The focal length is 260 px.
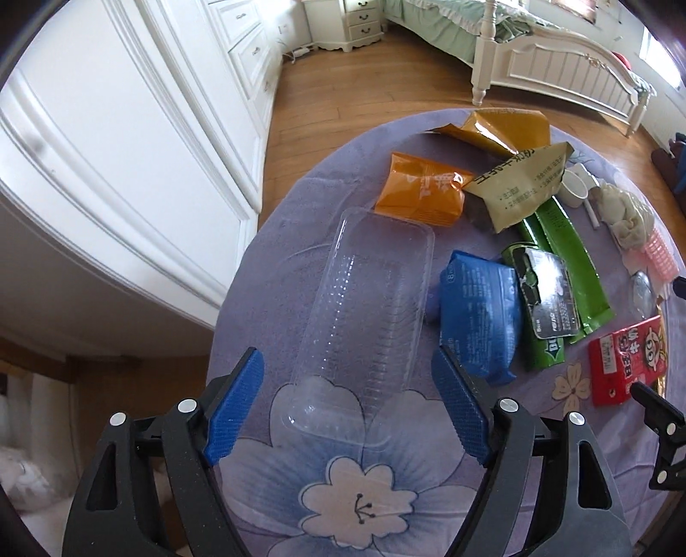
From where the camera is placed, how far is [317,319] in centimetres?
16.8

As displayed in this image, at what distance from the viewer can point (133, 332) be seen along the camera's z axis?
1.571 feet

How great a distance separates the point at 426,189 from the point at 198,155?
1.826 ft

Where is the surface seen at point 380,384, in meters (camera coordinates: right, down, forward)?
(0.021, 0.059, 0.150)

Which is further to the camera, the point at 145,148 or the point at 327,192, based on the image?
the point at 145,148

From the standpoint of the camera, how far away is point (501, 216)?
0.161 m

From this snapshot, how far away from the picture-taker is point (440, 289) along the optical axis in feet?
0.544

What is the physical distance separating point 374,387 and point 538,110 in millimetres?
1908

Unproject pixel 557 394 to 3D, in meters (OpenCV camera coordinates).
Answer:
(0.146, 0.074, 0.127)

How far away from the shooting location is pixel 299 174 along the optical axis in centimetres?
98.0

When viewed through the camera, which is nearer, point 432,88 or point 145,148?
point 145,148

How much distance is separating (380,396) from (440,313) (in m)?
0.064

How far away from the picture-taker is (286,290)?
17.7 cm

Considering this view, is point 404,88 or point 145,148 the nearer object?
point 145,148

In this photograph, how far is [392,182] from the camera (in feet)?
0.585

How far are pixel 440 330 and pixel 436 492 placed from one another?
105mm

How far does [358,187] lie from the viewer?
0.200 m

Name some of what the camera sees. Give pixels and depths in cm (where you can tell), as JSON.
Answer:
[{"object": "blue packet", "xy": [480, 308], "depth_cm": 13.3}, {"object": "clear plastic tray", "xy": [369, 308]}, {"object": "black card", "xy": [549, 291], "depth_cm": 13.6}, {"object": "orange packet", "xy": [422, 192], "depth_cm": 16.6}]
